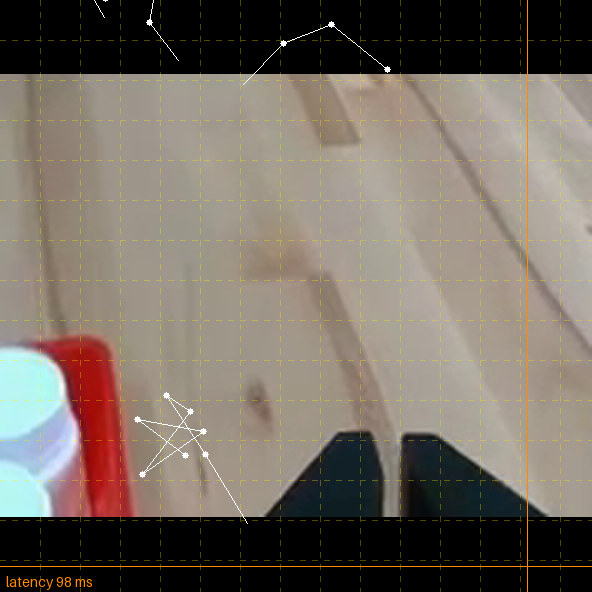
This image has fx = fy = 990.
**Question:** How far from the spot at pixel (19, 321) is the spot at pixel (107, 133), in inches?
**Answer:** 5.6 inches.

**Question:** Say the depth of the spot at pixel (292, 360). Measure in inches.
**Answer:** 15.8 inches.

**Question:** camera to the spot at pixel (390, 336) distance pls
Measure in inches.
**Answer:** 16.4 inches.

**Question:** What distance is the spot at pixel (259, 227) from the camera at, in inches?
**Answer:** 18.3 inches.

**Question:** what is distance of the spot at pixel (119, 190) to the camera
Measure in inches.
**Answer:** 18.9 inches.

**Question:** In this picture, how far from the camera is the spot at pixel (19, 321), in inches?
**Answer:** 16.1 inches.

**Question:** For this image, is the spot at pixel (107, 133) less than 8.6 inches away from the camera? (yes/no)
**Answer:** No.

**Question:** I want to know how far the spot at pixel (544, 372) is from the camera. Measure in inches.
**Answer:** 15.9 inches.

